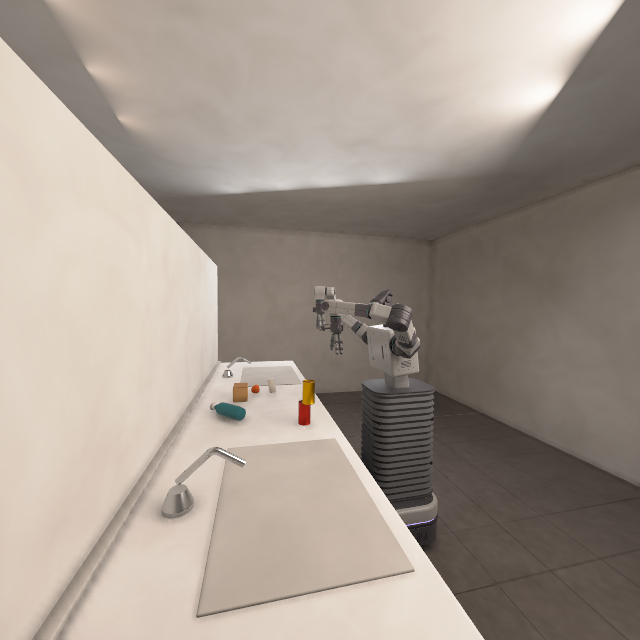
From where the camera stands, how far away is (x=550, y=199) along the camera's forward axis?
301.3cm

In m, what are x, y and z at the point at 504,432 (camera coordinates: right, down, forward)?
(2.118, 1.291, 3.299)

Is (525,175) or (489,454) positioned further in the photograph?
(489,454)

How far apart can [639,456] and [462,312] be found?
92.82 inches

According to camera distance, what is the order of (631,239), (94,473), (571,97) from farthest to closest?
(631,239), (571,97), (94,473)

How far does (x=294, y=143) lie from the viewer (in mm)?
2089

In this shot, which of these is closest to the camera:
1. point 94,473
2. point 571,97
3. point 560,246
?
point 94,473

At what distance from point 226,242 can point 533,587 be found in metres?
4.51

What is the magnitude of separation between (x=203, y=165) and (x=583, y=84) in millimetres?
2546

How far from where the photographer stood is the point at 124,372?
0.77 metres

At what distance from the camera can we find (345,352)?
4.77m

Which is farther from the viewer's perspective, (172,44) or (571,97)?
(571,97)

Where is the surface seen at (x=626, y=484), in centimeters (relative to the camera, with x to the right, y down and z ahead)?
(249.9, 134.1, 234.4)

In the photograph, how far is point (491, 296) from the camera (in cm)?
376.2

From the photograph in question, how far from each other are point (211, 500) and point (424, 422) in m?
1.33

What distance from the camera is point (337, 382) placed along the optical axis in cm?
476.3

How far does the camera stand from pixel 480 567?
1.58 metres

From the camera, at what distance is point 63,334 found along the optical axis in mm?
521

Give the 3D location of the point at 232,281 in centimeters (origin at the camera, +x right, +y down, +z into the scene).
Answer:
(-131.4, -57.8, 431.8)

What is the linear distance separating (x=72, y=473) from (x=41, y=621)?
215 mm

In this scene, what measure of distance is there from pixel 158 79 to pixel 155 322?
4.582ft

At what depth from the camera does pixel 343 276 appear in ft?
15.41

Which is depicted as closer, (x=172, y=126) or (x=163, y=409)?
(x=163, y=409)
